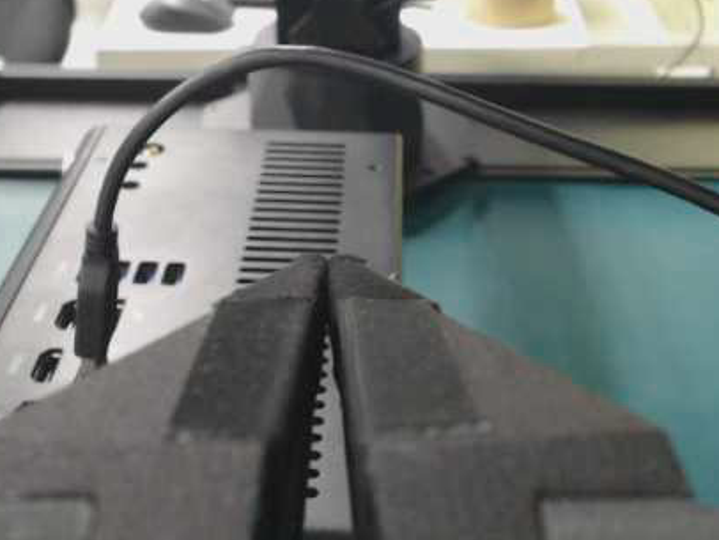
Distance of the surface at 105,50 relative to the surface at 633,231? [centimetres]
60.9 centimetres.

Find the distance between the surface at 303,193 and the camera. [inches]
15.1 inches.

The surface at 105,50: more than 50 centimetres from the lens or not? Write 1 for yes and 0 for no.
1

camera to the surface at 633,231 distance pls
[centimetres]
75.6 centimetres.

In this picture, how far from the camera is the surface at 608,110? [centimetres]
92.9 centimetres.

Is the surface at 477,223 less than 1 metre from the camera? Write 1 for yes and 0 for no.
1

